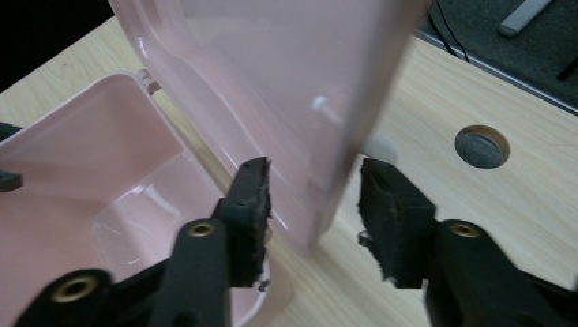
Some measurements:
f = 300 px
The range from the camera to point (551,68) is one hundred two centimetres.
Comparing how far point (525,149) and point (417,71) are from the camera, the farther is point (417,71).
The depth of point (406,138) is thirty-one centimetres.
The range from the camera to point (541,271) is twenty-four centimetres.
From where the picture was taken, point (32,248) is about twenty-five centimetres away.
